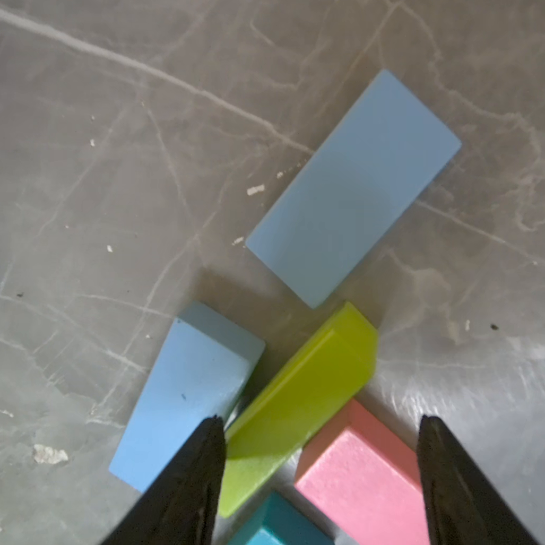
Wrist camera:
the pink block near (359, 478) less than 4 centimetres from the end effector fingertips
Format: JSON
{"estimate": true}

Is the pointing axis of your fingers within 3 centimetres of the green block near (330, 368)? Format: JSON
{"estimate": true}

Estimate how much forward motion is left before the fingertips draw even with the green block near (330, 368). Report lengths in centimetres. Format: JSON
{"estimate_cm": 1}

